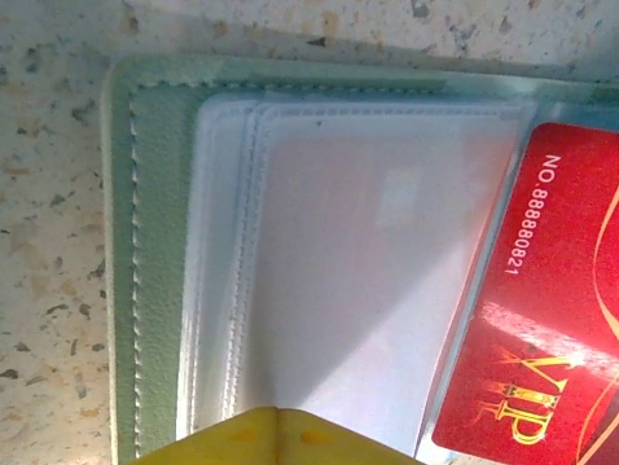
> Give the depth of point (153,328) relative to the camera.
(a) 121mm (b) 80mm
b
> Estimate the camera's range to point (55,442).
(a) 82mm (b) 43mm
a
> What is the true 3D distance from point (80,273) to point (461,444)?
(a) 387mm (b) 53mm (c) 200mm (d) 103mm
d
> I'd like the distance from the camera to point (461,444).
(a) 129mm (b) 246mm
a
> the depth at point (420,79)?
(a) 91mm (b) 50mm (c) 27mm
a
> I want to know how far point (583,283) is from the camera.
(a) 110mm (b) 214mm
a
